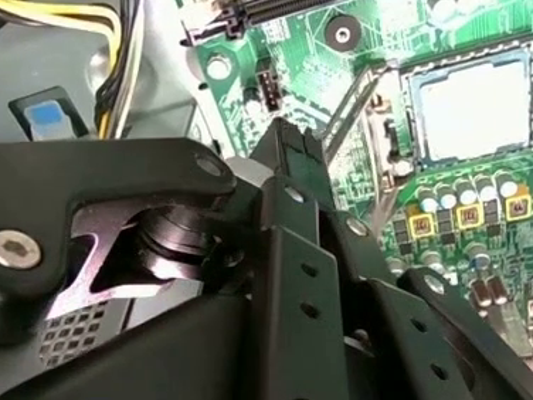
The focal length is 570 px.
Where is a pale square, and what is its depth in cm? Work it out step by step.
Pixel: (472, 108)
Edge pixels: (414, 120), (532, 94)
Apparent span = √((532 - 414)² + (120 - 94)²) = 121 px
Real span ≈ 3.9 cm
Distance = focal length × real span / apparent span = 570 × 3.9 / 121 = 18.4 cm
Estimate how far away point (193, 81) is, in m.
0.212
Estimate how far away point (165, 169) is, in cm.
11.0
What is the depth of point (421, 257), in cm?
24.7
